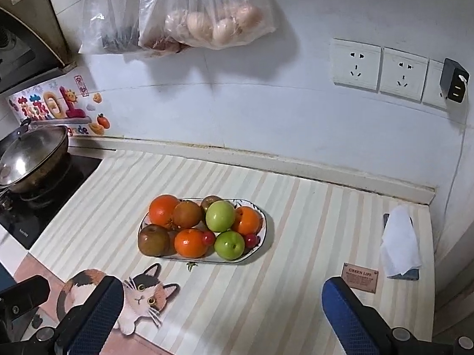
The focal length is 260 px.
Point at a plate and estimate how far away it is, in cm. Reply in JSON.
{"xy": [210, 258], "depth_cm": 50.1}
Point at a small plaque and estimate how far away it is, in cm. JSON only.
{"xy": [358, 277], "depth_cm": 42.7}
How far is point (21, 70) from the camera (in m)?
0.586
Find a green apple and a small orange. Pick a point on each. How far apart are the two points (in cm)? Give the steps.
Green apple: pixel (229, 246), depth ≈ 45.7 cm
Small orange: pixel (248, 219), depth ≈ 49.3 cm
Offset across the image ≈ 5.9 cm
Depth offset = 49.3 - 45.7 = 3.6 cm
Straight-line distance = sqrt(offset across the image^2 + depth offset^2) = sqrt(5.9^2 + 3.6^2) = 6.9 cm
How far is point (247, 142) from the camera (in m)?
0.627
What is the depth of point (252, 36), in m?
0.365
